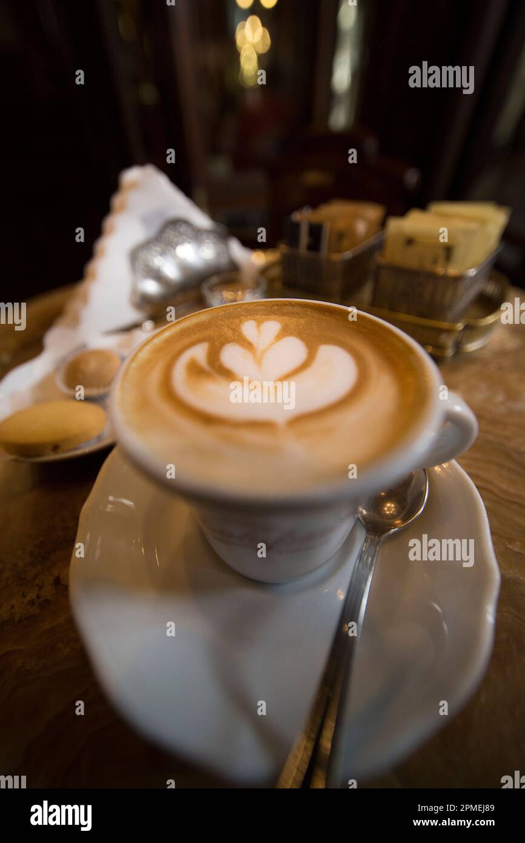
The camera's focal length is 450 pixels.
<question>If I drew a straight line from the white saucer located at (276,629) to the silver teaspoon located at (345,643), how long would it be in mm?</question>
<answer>23</answer>
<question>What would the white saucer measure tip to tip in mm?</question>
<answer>134</answer>
